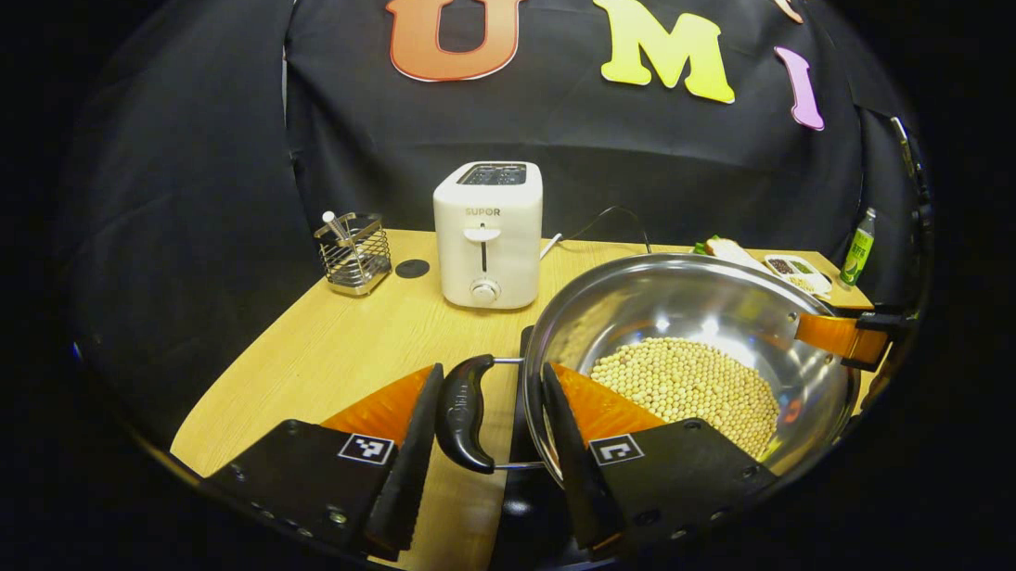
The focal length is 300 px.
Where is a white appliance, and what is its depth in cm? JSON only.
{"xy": [489, 195], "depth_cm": 32.6}
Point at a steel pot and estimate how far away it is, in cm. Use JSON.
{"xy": [695, 297], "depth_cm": 23.9}
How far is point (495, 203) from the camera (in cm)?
31.7
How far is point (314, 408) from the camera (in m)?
0.20
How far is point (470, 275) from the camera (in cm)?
35.3
